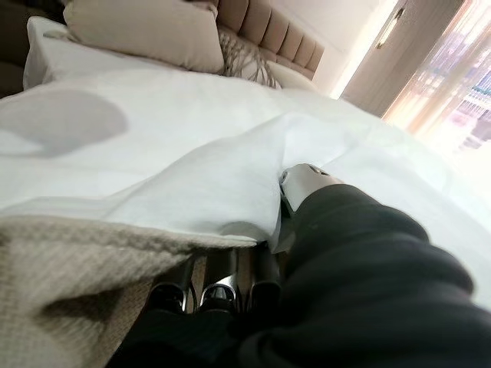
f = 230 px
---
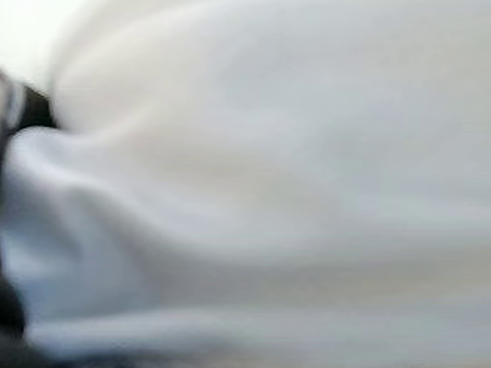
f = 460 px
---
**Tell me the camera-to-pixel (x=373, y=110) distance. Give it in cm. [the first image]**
Roughly 230 cm.

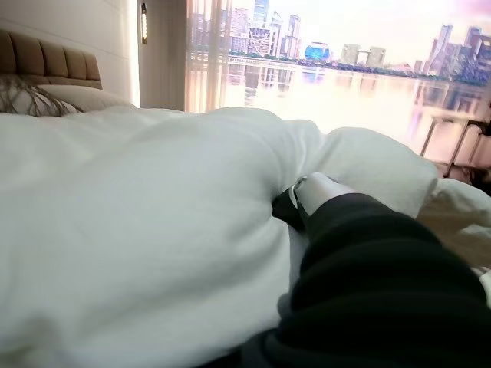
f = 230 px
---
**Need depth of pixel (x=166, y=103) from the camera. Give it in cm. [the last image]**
The camera is 260 cm from pixel (x=166, y=103).

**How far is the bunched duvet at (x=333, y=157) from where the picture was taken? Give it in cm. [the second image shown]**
The bunched duvet at (x=333, y=157) sits about 8 cm away.

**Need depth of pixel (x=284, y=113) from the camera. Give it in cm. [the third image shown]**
It's 261 cm away.

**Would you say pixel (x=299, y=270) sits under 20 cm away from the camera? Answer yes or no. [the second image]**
yes

